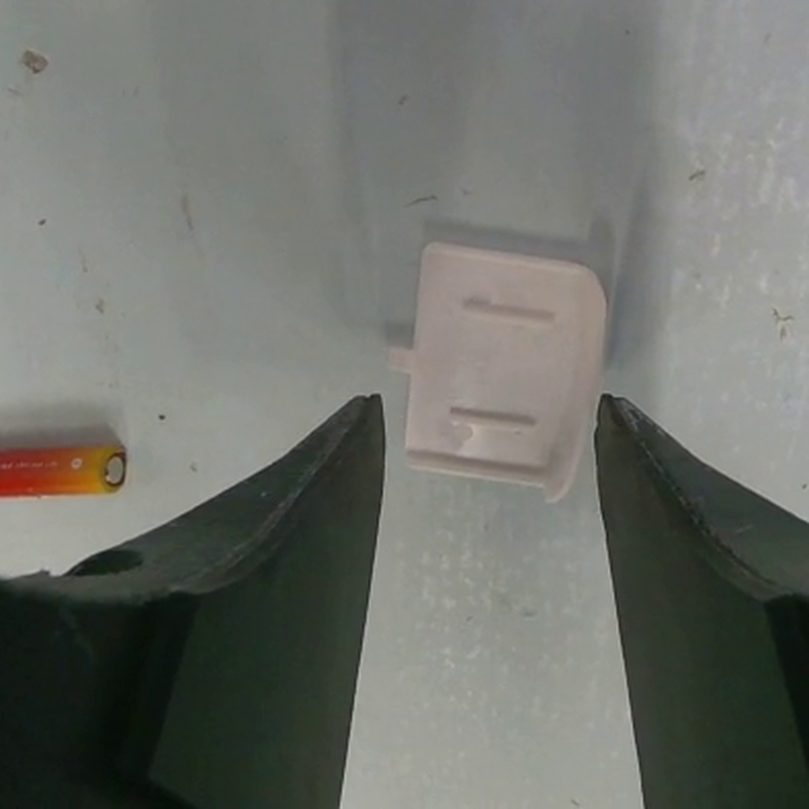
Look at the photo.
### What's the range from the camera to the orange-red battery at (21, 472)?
0.170 m

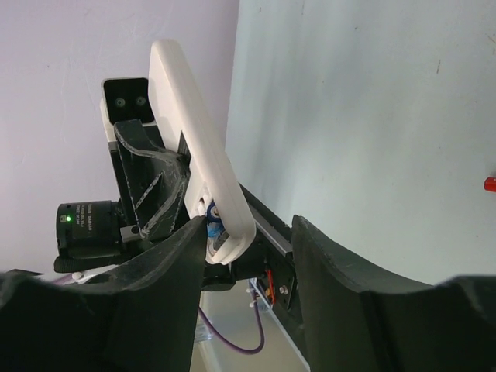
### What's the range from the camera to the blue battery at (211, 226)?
0.155 m

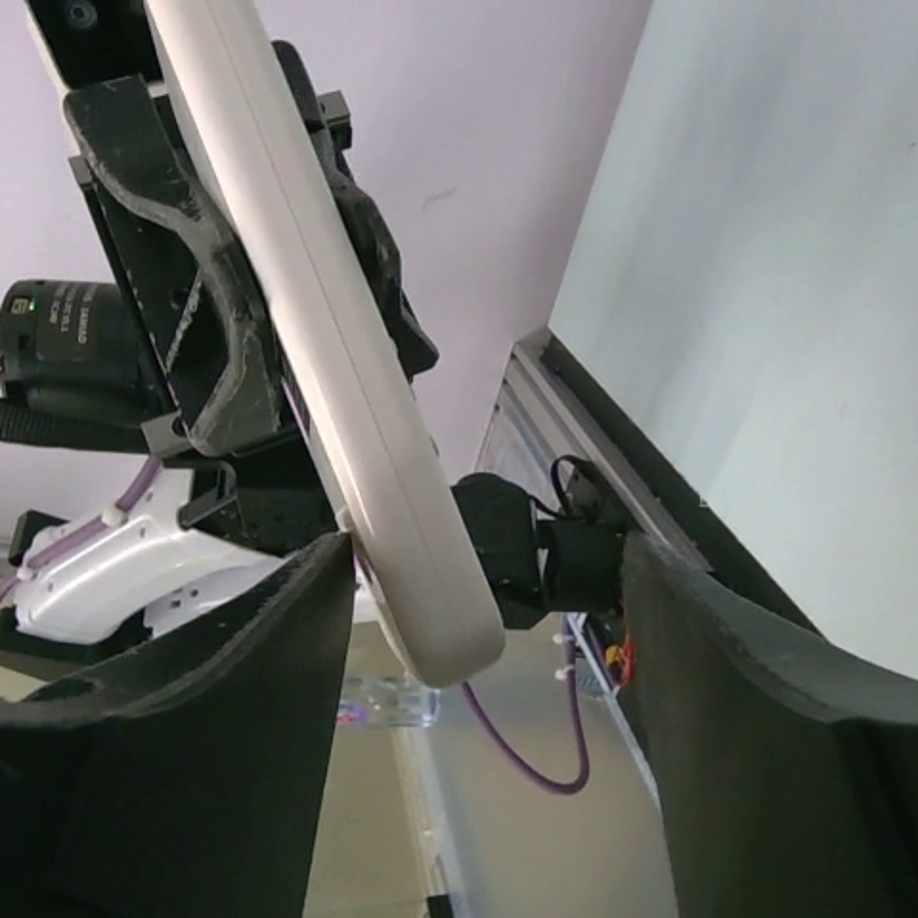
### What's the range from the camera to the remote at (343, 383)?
0.121 m

